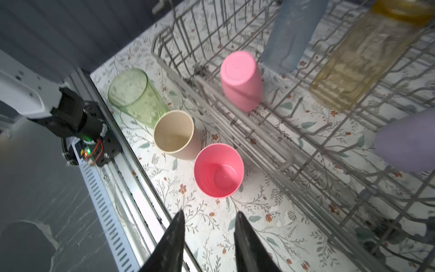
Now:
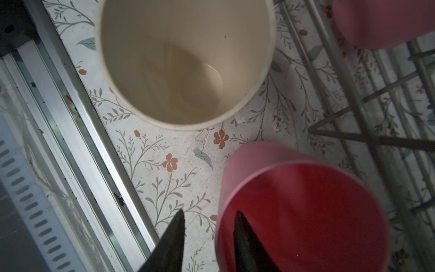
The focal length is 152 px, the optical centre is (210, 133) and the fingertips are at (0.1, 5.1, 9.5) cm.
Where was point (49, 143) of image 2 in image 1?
[125, 197]
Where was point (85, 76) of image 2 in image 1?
[141, 160]
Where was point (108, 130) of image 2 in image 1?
[152, 181]
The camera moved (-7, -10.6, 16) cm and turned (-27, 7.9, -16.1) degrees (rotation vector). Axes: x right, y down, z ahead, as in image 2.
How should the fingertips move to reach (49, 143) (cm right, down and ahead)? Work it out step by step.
Same point in image 1: (125, 197)
Lens distortion: small, but non-square pixels can throw off triangulation
Depth by eye ≈ 17.6 cm
Right of the camera = (x - centre x) × depth / focal length = (49 - 210) × 17.6 / 152 = -18.6 cm
Down from the camera = (y - centre y) × depth / focal length = (143 - 133) × 17.6 / 152 = 1.2 cm
Offset = (right, down, depth) - fingertips = (-18.6, 1.2, 17.6) - (0.1, 5.1, 9.5) = (-18.7, -3.9, 8.1) cm
Between the fingers? no
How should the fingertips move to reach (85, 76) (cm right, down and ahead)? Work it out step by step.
Same point in image 1: (141, 160)
Lens distortion: small
With the camera's turn undone = (141, 160) rotated by (27, -7.9, 16.1) degrees = (114, 60)
Parallax in x = 114 - 85 = 29 px
Pixels from centre = 114 - 210 = -96 px
Depth = (focal length × move right - pixels from centre × move ahead) / parallax = (152 × (-7) - (-96) × 16) / 29 = (-1064 - (-1536)) / 29 = 472 / 29 = 16.3 cm
Right of the camera ≈ -13.4 cm
Down from the camera ≈ -5.6 cm
Offset = (right, down, depth) - fingertips = (-13.4, -5.6, 16.3) - (0.1, 5.1, 9.5) = (-13.5, -10.7, 6.8) cm
Between the fingers? no
